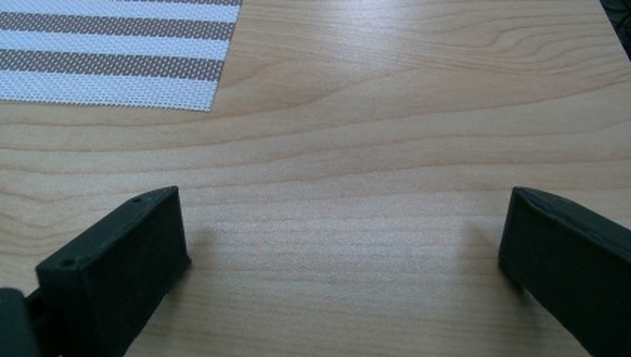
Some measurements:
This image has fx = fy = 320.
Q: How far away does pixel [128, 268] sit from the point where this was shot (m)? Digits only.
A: 0.062
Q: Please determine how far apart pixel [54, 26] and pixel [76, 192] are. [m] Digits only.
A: 0.088
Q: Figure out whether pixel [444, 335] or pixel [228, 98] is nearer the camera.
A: pixel [444, 335]
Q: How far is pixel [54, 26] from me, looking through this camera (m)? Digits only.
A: 0.141
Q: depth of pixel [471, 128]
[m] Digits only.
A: 0.116
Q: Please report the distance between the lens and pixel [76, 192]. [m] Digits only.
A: 0.106
